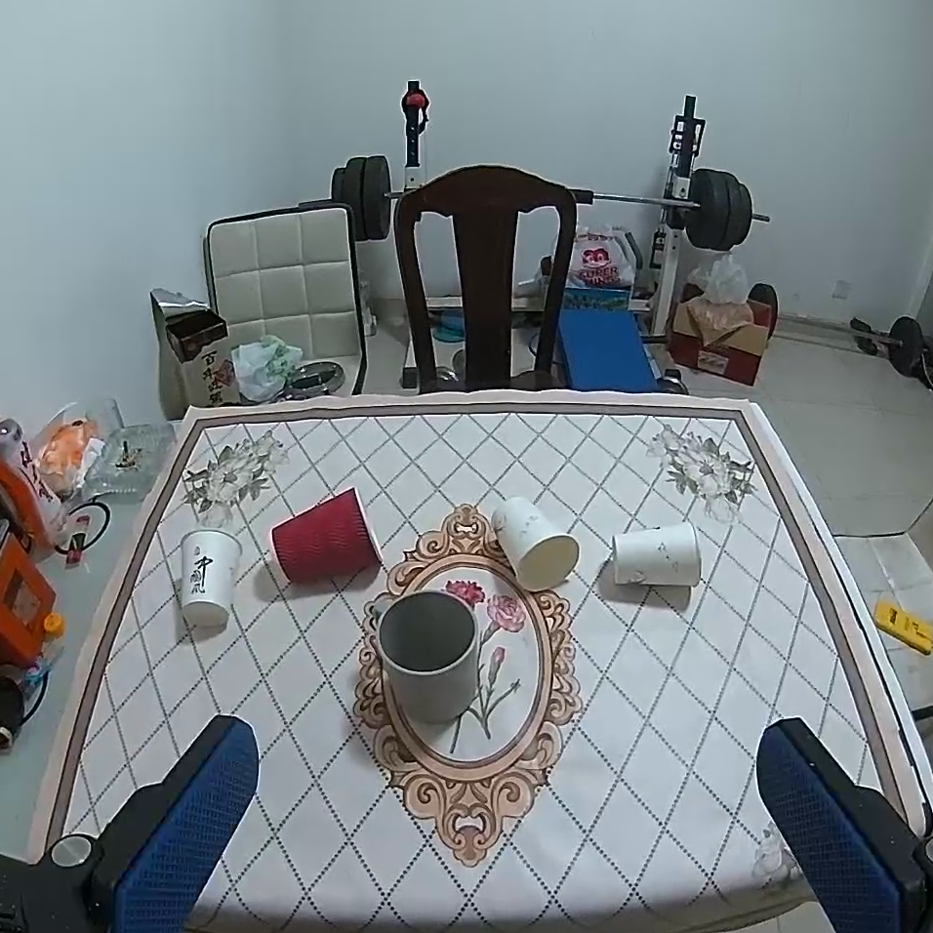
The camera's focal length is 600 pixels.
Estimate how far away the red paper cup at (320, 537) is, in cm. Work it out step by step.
Real size ≈ 7.8 cm
Edges: (310, 509), (336, 577)
Apparent size = √((336 - 310)² + (577 - 509)²) = 73 px
Depth = focal length · real size / apparent size = 600 · 7.8 / 73 = 64.1 cm
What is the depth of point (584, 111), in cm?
185.9
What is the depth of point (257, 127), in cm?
147.6
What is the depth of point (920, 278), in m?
2.36
